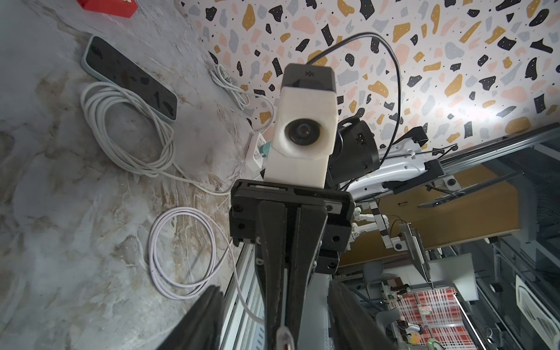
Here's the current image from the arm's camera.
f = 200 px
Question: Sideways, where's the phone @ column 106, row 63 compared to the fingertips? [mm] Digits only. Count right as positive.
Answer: -269

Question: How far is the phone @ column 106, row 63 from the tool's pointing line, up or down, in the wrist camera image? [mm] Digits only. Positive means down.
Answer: -105

